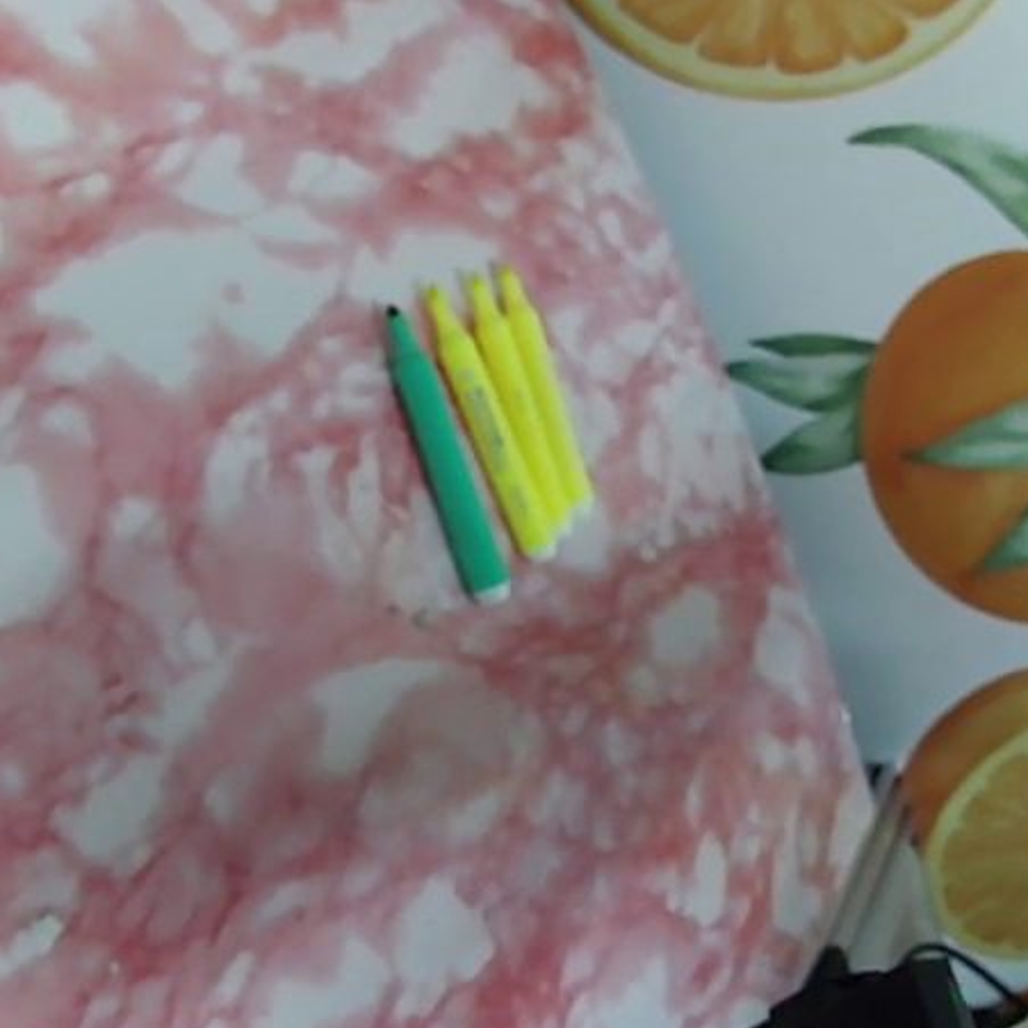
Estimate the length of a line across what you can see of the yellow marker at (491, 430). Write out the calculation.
True span ≈ 12.0 cm
Edge pixels: (431, 292), (546, 555)
Span in the image = √((546 - 431)² + (555 - 292)²) = 287 px
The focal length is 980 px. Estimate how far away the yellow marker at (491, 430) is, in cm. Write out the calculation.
Distance = focal length · true span / span in the image = 980 · 12.0 / 287 = 41.0 cm
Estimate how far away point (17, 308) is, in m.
0.235
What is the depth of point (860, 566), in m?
0.701
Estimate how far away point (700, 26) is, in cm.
58.4
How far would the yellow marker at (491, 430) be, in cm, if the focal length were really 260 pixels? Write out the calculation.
Distance = focal length · true span / span in the image = 260 · 12.0 / 287 = 10.9 cm
